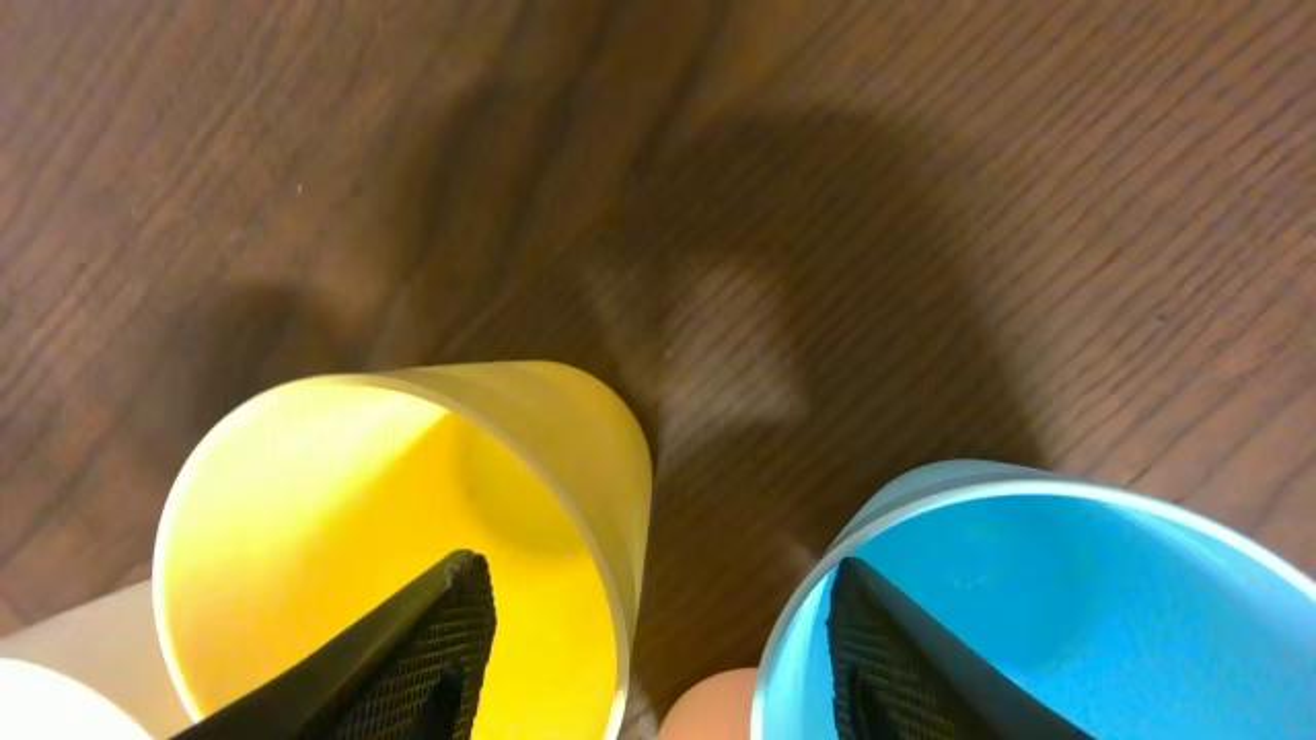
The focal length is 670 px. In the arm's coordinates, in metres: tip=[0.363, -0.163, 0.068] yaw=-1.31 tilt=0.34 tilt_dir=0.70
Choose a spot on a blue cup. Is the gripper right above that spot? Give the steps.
Blue cup: pixel (1131, 609)
Going straight down, the gripper lands at: (698, 464)
Gap right in the picture ≈ 0.095 m
Gap up in the picture ≈ -0.022 m
Picture right, in the arm's axes = (cos(yaw), sin(yaw)) = (cos(-1.31), sin(-1.31)) = (0.258, -0.966)
Picture up, in the arm's axes = (-sin(yaw), cos(yaw)) = (0.966, 0.258)
Move = gap right × picture right + gap up × picture up = 0.095 × (0.258, -0.966) + (-0.022) × (0.966, 0.258) = (0.003, -0.097) m
New position = tip + move = (0.363, -0.163) + (0.003, -0.097) = (0.366, -0.260) m
Distance to move = √(0.003² + (-0.097)²) = 0.097 m
Lined up (within 0.02 m)? 0.097 ≥ 0.02, so no
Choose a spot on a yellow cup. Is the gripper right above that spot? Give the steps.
Yellow cup: pixel (362, 473)
Going straight down, the gripper lands at: (698, 464)
Gap right in the picture ≈ -0.068 m
Gap up in the picture ≈ 0.005 m
Picture right, in the arm's axes = (cos(yaw), sin(yaw)) = (cos(-1.31), sin(-1.31)) = (0.258, -0.966)
Picture up, in the arm's axes = (-sin(yaw), cos(yaw)) = (0.966, 0.258)
Move = gap right × picture right + gap up × picture up = -0.068 × (0.258, -0.966) + 0.005 × (0.966, 0.258) = (-0.013, 0.067) m
New position = tip + move = (0.363, -0.163) + (-0.013, 0.067) = (0.350, -0.096) m
Distance to move = √((-0.013)² + 0.067²) = 0.068 m
Lined up (within 0.02 m)? 0.068 ≥ 0.02, so no
